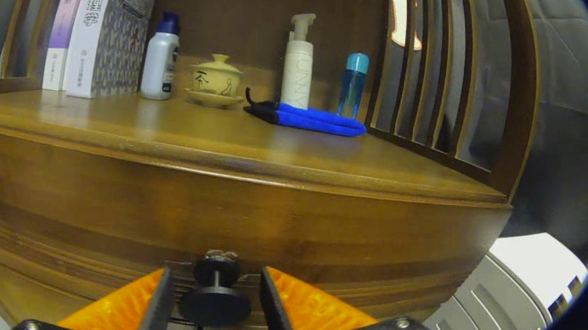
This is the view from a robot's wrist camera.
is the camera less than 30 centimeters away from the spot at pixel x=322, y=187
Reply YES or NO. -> YES
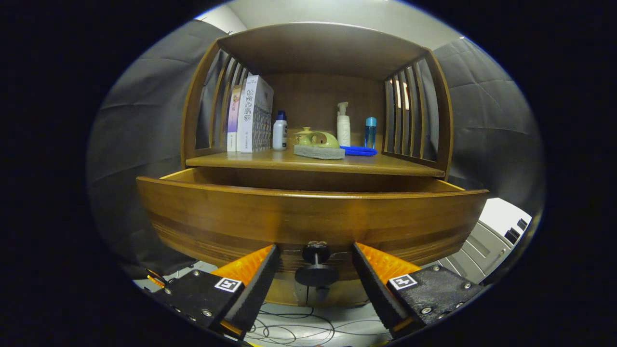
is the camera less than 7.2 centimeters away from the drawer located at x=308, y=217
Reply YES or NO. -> NO
